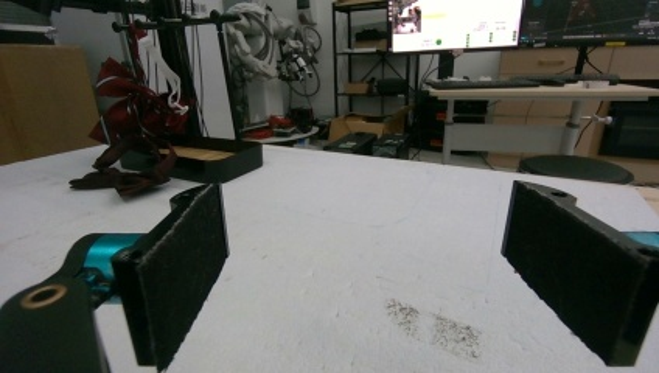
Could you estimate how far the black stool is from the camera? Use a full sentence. The camera sees the black stool at a depth of 110.3 cm.
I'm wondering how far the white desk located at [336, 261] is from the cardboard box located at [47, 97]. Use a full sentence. The cardboard box located at [47, 97] and the white desk located at [336, 261] are 143.0 cm apart.
